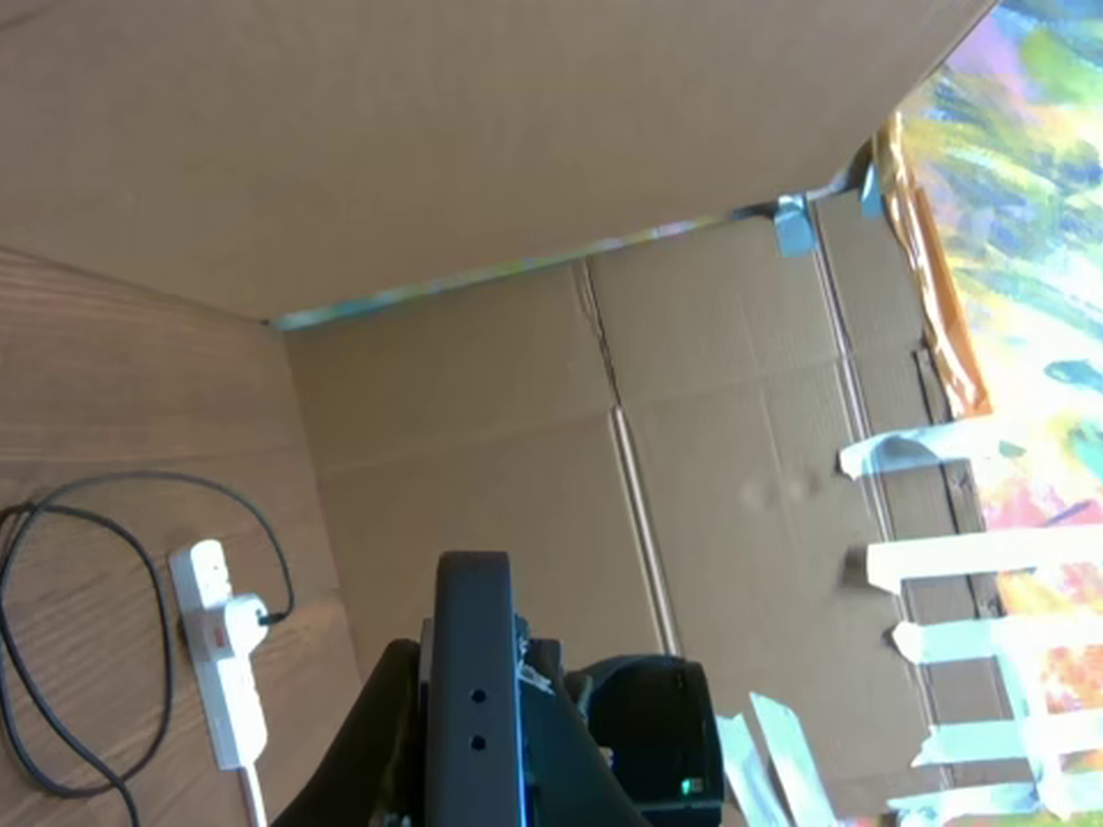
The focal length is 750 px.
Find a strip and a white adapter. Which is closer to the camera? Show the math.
Strip: pixel (1014, 550), depth ≈ 94.4 cm
White adapter: pixel (224, 616), depth ≈ 65.4 cm
Comparison: 65.4 < 94.4
Answer: white adapter
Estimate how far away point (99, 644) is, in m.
0.56
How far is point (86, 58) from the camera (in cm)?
37.1
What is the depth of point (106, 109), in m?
0.42
